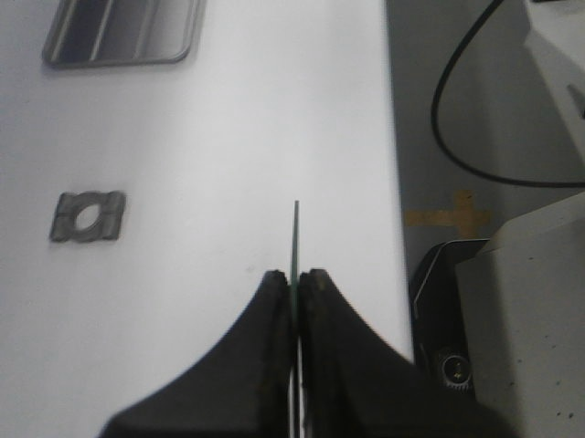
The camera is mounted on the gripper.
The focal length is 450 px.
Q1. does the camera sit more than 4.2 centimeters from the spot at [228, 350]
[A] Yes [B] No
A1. [A] Yes

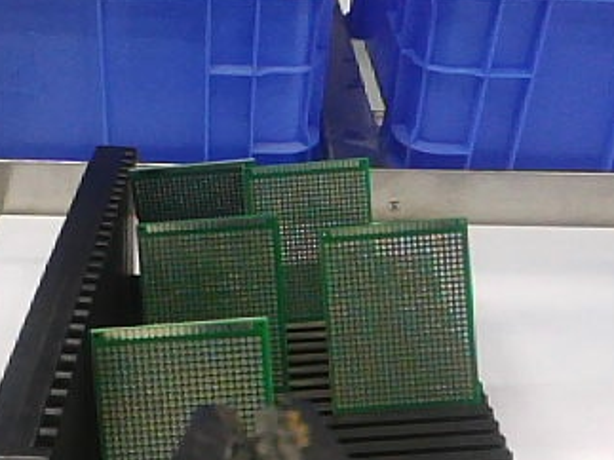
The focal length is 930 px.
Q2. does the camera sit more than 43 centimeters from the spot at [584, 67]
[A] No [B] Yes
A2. [B] Yes

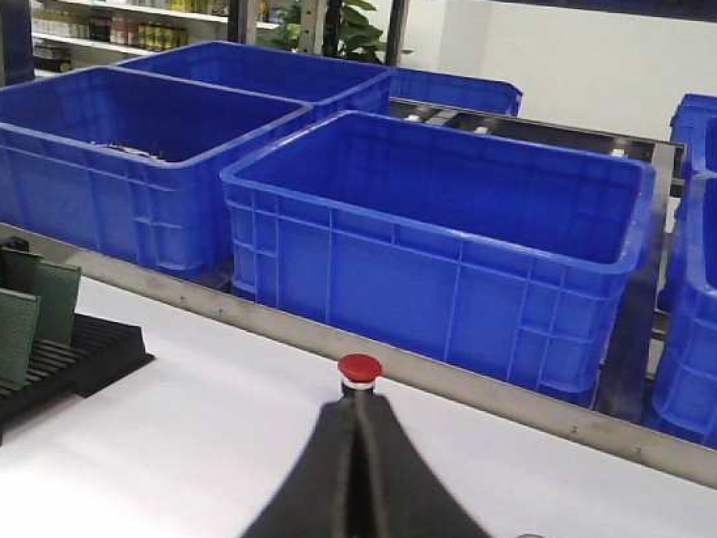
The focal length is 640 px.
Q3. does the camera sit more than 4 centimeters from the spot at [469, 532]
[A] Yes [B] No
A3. [A] Yes

